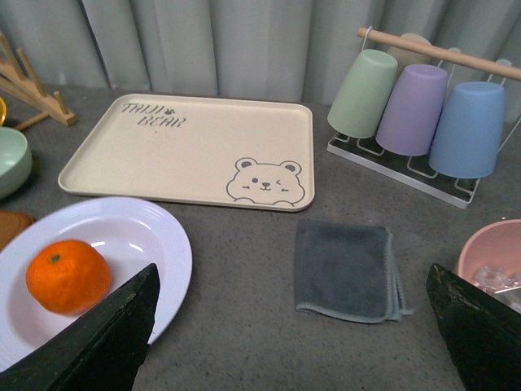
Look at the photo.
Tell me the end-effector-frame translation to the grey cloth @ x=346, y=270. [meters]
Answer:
right: 0.092 / down: 0.194 / forward: 0.213
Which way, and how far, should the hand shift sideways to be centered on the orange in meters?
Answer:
left: 0.195
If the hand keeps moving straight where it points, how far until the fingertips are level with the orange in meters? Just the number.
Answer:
0.154
